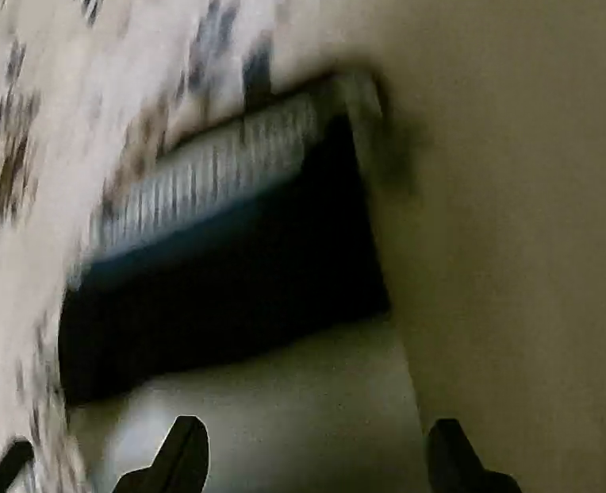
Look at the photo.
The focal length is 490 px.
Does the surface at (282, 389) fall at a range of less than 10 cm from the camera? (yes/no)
No.

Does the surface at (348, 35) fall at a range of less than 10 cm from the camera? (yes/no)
No.

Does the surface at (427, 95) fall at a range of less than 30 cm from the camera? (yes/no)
Yes.

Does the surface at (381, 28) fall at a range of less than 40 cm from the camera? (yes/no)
Yes.

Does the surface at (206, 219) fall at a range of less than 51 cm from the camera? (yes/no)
Yes.

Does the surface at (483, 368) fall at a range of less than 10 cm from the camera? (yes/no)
No.

